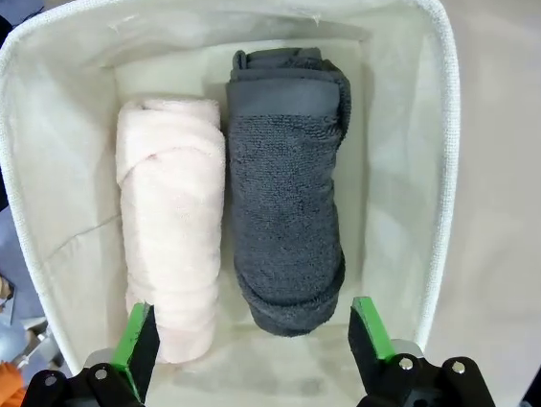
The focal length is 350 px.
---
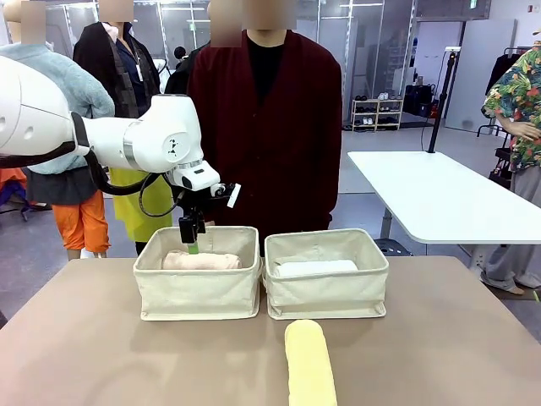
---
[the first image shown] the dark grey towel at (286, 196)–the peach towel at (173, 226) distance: 8 cm
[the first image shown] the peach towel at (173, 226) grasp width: 7 cm
